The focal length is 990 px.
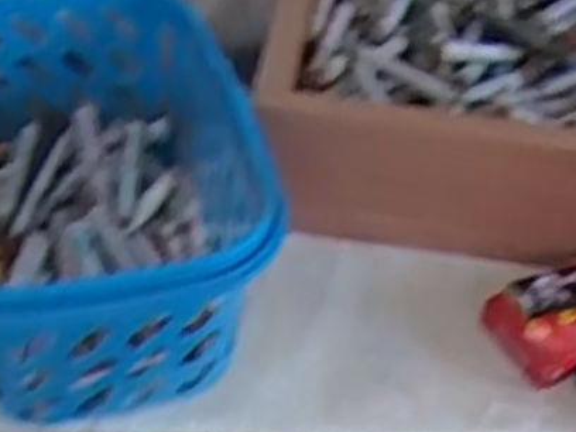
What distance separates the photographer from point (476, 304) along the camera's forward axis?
1.945 ft

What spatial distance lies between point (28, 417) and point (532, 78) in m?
0.383

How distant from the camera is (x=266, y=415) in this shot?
52.5 centimetres

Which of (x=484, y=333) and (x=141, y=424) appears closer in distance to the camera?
(x=141, y=424)

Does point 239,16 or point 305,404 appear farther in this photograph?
point 239,16

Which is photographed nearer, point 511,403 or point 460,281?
point 511,403

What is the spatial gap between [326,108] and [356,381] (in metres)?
0.153

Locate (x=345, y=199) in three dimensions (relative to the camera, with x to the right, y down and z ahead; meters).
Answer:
(0.034, -0.010, 0.596)

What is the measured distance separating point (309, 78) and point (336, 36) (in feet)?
0.117

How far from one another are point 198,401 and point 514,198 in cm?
21.7

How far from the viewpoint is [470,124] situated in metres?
0.549

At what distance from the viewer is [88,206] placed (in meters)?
0.574

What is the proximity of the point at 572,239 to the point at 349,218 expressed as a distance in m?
0.136

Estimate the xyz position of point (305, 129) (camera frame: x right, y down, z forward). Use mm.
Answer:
(10, -50, 567)

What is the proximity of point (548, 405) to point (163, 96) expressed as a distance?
0.949 ft

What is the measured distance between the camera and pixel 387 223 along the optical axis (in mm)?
603

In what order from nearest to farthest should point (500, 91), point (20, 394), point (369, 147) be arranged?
point (20, 394)
point (369, 147)
point (500, 91)

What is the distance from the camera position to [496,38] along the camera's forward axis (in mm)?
661

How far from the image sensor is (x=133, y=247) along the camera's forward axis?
0.565 m

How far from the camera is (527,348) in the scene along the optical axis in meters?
0.560

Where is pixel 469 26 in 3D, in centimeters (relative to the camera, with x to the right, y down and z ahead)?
(12.5, -13.1, 67.8)

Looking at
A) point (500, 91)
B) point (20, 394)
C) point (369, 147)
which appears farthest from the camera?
point (500, 91)

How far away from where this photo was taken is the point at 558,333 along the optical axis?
0.561m
